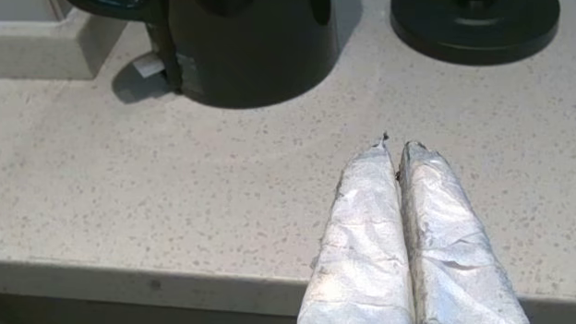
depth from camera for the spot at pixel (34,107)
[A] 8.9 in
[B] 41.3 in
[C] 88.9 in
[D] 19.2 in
[D] 19.2 in
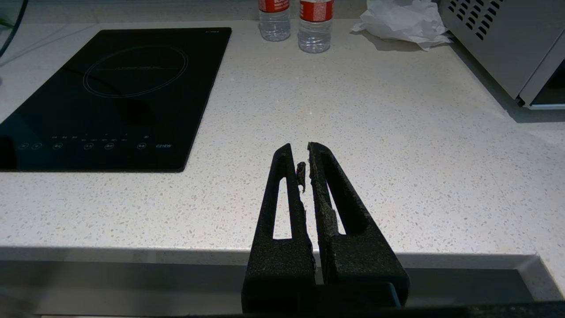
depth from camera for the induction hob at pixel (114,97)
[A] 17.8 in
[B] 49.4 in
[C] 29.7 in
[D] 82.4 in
[A] 17.8 in
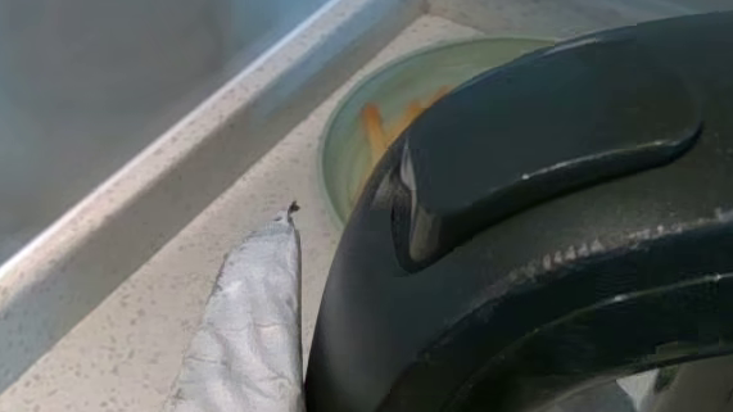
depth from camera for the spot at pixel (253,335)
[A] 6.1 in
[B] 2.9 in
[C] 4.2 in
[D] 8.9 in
[C] 4.2 in
